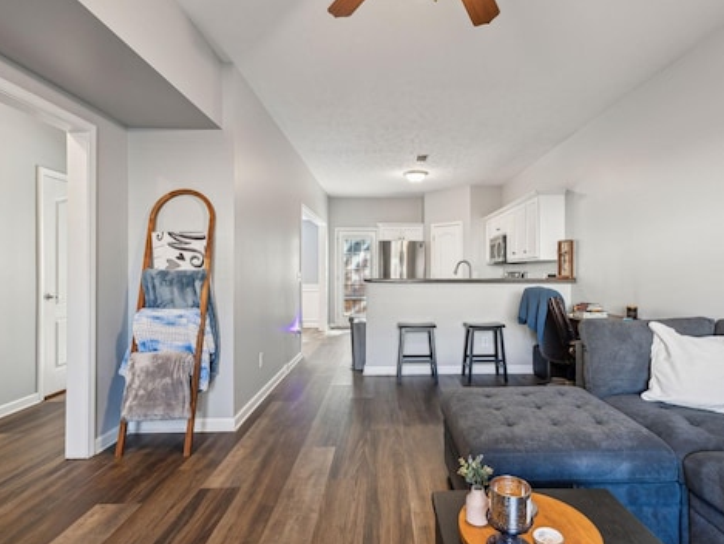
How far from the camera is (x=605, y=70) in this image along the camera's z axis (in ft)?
9.33

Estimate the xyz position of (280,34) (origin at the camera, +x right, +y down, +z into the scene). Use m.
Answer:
(-0.50, -1.51, 2.59)

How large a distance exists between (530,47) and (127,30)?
2349 millimetres

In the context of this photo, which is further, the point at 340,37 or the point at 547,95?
the point at 547,95

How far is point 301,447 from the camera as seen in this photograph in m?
2.70

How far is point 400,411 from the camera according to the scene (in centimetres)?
328

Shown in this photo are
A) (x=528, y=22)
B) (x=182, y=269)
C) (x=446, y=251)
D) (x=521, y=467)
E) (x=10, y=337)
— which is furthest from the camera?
(x=446, y=251)

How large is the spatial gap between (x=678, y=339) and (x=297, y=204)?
4.25 meters

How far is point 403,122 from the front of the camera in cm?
401

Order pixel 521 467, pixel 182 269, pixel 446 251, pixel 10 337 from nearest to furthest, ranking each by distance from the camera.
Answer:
pixel 521 467 → pixel 182 269 → pixel 10 337 → pixel 446 251

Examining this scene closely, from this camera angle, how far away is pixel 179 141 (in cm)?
306

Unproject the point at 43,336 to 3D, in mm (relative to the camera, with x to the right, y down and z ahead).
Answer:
(-2814, 577, 3863)

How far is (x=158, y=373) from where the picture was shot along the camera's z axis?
2.72m

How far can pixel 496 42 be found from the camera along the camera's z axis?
2.56 meters

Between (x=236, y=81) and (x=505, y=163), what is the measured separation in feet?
12.2

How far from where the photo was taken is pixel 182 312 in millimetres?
2847

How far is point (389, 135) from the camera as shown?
439cm

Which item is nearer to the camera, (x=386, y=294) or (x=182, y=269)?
(x=182, y=269)

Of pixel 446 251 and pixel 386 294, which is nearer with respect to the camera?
pixel 386 294

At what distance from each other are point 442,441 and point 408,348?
185 centimetres

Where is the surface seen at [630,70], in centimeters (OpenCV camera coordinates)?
(206, -154, 282)

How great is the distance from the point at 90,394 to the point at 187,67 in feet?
7.01

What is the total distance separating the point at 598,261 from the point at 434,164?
266 cm
